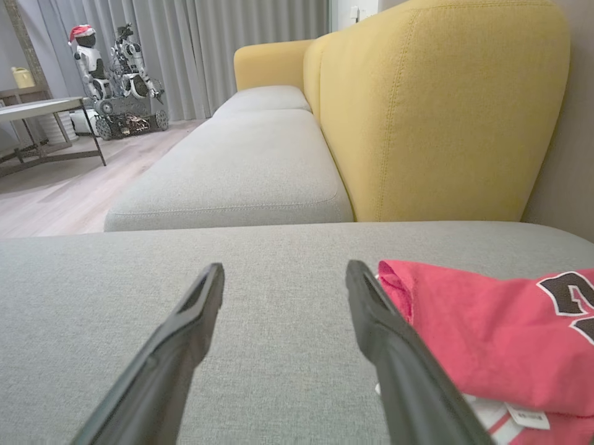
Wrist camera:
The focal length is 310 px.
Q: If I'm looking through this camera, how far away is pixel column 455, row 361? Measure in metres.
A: I'd say 0.21 m.
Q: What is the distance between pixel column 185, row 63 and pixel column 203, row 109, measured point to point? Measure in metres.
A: About 0.50 m.
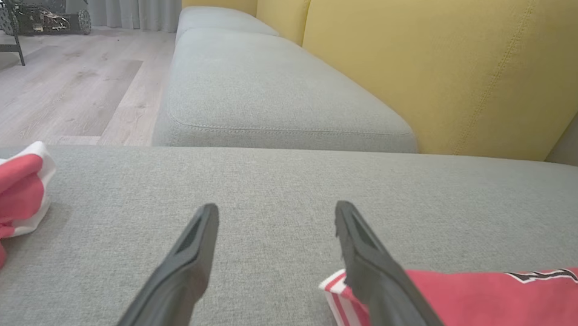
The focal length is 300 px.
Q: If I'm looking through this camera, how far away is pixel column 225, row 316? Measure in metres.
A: I'd say 0.17 m.
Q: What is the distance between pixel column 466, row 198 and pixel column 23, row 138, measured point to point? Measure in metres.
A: About 1.34 m.
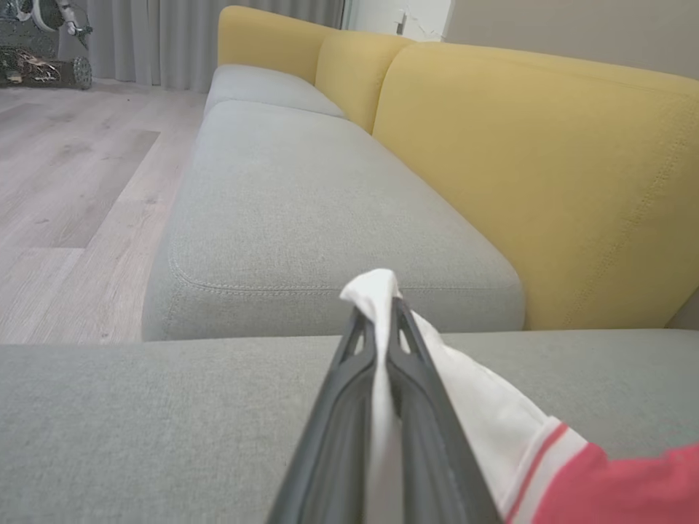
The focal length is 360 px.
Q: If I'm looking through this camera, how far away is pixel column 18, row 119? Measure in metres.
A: I'd say 1.77 m.
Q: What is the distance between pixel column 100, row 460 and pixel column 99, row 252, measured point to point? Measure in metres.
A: About 0.96 m.
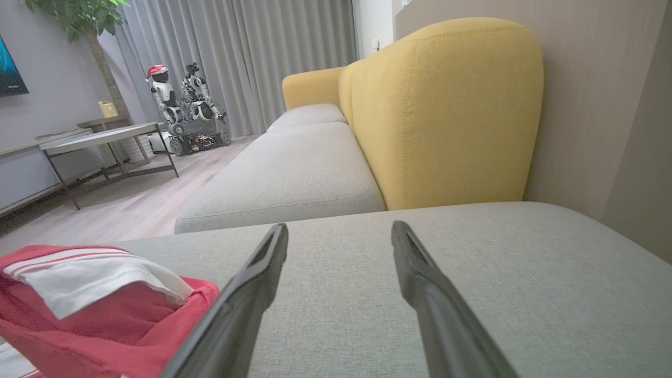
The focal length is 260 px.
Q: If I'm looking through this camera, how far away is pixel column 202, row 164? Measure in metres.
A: I'd say 2.59 m.
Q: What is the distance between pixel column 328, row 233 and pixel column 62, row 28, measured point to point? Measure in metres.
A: About 3.86 m.
